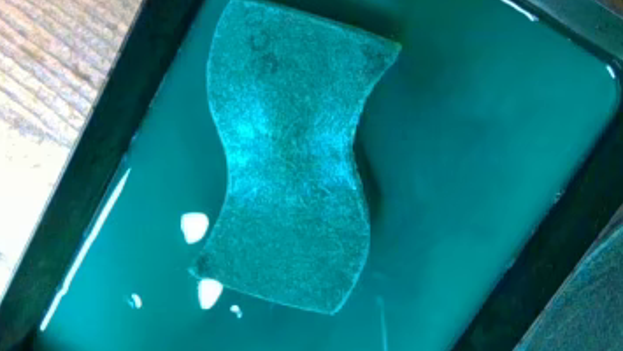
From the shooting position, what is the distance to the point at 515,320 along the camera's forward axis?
22.8 centimetres

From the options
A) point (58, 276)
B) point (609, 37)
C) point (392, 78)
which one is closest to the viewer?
point (609, 37)

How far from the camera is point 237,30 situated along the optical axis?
0.216 metres

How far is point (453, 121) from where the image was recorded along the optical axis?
0.241m

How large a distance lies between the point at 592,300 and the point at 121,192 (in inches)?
8.62

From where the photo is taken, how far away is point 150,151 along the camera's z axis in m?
0.256

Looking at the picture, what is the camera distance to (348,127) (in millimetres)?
227

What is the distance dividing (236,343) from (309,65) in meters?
0.137

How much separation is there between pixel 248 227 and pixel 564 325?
0.499 feet

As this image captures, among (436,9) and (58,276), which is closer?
(436,9)

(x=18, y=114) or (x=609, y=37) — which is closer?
(x=609, y=37)

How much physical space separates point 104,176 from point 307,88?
0.100m

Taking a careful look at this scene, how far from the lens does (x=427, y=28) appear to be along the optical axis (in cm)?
23.5

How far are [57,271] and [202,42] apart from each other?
0.123 m

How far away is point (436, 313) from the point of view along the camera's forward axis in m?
0.257

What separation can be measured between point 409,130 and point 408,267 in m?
0.062

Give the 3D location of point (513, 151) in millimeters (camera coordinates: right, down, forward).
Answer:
(87, -10, 241)

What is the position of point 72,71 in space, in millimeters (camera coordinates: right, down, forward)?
(-103, -45, 256)

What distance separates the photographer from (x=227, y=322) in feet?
0.881

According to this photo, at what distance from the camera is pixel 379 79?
0.240 metres

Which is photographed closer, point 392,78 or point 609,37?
point 609,37

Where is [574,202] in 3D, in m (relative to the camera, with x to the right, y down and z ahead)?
(0.111, 0.011, 0.234)

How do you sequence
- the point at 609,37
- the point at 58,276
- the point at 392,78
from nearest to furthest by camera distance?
the point at 609,37 < the point at 392,78 < the point at 58,276
